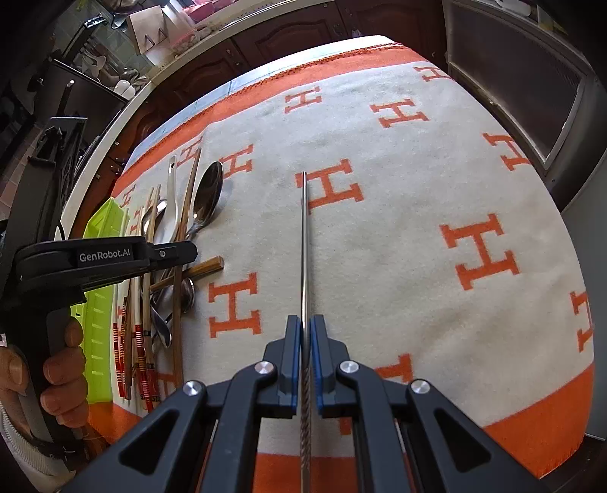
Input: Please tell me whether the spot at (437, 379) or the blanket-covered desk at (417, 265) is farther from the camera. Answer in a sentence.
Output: In terms of distance to the camera, between the spot at (437, 379) and the blanket-covered desk at (417, 265) the larger belongs to the blanket-covered desk at (417, 265).
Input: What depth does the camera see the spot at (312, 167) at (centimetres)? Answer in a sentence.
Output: Looking through the camera, the spot at (312, 167) is about 18.1 centimetres away.
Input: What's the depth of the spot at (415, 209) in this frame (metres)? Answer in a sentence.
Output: From the lens, the spot at (415, 209) is about 0.139 metres away.
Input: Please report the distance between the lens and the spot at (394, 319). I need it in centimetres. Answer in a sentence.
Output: The camera is separated from the spot at (394, 319) by 12.1 centimetres.
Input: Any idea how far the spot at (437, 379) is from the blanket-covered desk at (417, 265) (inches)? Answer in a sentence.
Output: A straight line from the spot at (437, 379) to the blanket-covered desk at (417, 265) would be 2.7 inches long.
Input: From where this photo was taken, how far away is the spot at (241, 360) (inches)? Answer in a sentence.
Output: The spot at (241, 360) lies at roughly 5.7 inches from the camera.
